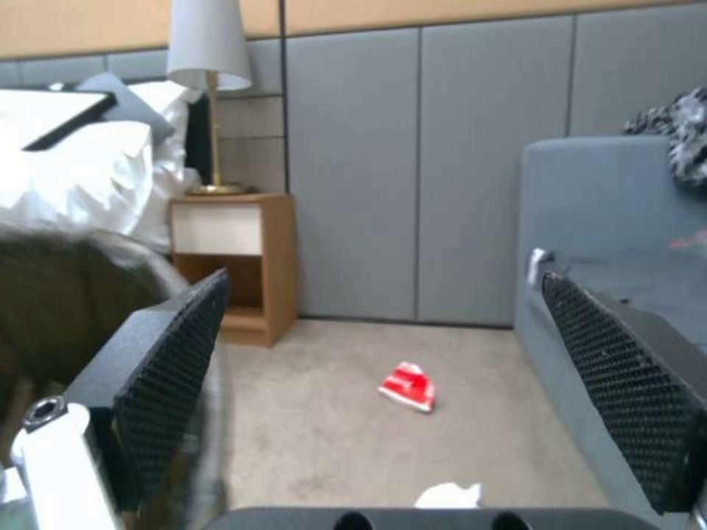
Operator: From where the camera is, is the surface at (x=504, y=381) the more distant one compared to the surface at (x=497, y=349)?
Robot: no
Operator: Which one's nearer, the surface at (x=303, y=130) or the red wrapper at (x=408, y=386)?
Robot: red wrapper at (x=408, y=386)
Operator: How far into the scene is the surface at (x=384, y=350), counting from the camera? I need it in meters. Digits only.
Robot: 1.36
